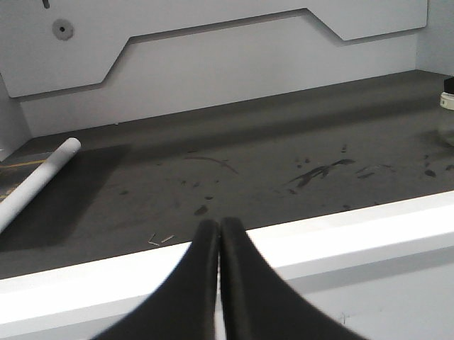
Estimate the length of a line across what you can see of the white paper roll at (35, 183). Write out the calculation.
Actual size ≈ 3.2 cm
Opposite edges: (28, 176), (41, 189)
Apparent size = √((41 − 28)² + (189 − 176)²) = 18 px
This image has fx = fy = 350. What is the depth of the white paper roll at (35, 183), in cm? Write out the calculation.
Depth = focal length × actual size ÷ apparent size = 350 × 3.2 ÷ 18 = 62.2 cm
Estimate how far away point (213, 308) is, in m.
0.07
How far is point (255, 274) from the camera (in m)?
0.08
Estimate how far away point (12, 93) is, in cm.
99.3
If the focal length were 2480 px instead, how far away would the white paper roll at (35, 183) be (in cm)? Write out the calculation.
Depth = focal length × actual size ÷ apparent size = 2480 × 3.2 ÷ 18 = 440.9 cm
